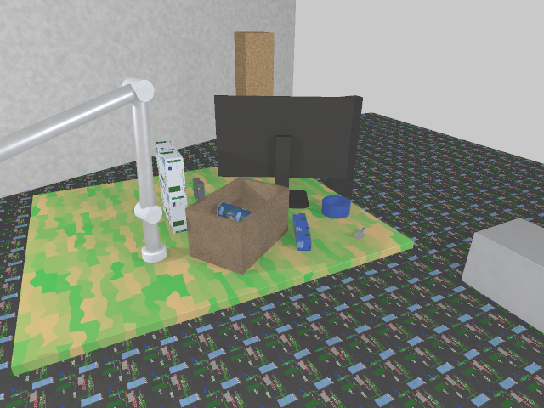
Q1. For this photo, is the spot at pixel <166, 155> or the monitor at <283, 138> closer to the camera?
A1. the spot at pixel <166, 155>

Q2. Compare the depth of the box at <172, 184> and the spot at pixel <246, 119>. Which is farther?
A2. the spot at pixel <246, 119>

Q3. Calculate the distance from the monitor at <283, 138> to the box at <172, 184>.
A3. 0.47 metres

Q4. what depth is the spot at pixel <210, 189> at
A4. 1.69 metres

Q5. Okay, the spot at pixel <281, 166> versus the spot at pixel <460, 286>: which one's closer to the camera?
A5. the spot at pixel <281, 166>

Q6. Nearer to camera: the spot at pixel <144, 198>, or the spot at pixel <246, 193>?
A6. the spot at pixel <144, 198>

